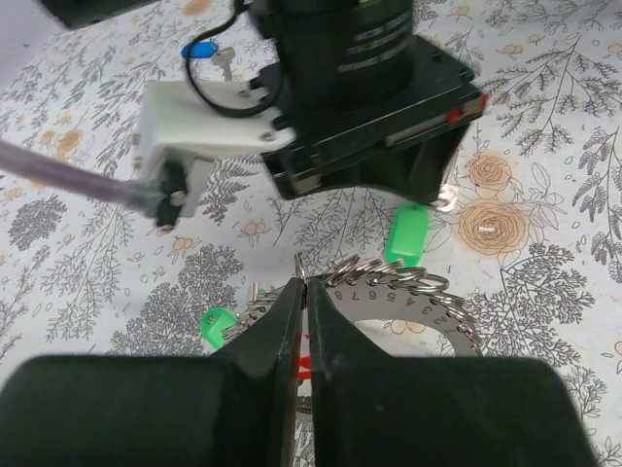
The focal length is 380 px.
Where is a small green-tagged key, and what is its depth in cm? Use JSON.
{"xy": [409, 231], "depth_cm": 24.2}
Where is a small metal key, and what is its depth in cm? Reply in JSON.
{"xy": [225, 55], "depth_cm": 39.1}
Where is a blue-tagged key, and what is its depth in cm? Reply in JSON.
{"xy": [204, 53], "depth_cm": 40.0}
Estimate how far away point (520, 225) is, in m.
0.230
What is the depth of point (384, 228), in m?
0.254
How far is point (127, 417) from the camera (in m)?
0.031
